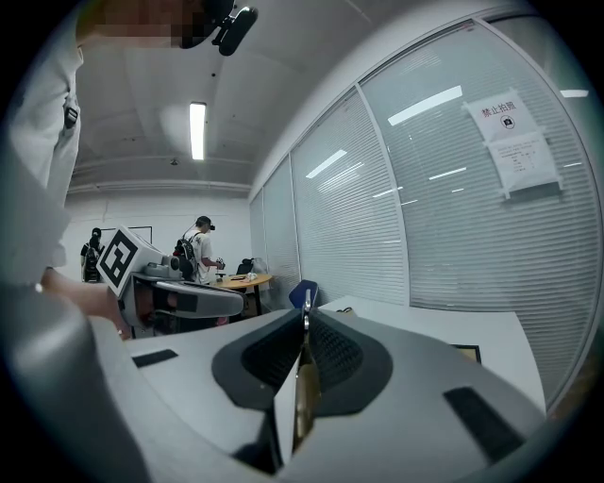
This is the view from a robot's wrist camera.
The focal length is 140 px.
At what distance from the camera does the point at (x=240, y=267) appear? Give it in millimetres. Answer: It's 3291mm away.
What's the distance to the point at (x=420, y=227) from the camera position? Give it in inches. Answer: I'd estimate 24.3in.
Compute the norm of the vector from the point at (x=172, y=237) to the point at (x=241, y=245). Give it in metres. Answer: 1.733m or so.
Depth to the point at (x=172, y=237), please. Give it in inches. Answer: 105.2in or so.
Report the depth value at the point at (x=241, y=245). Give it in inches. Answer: The point at (x=241, y=245) sits about 136.0in away.
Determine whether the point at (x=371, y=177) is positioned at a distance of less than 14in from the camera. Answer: Nope
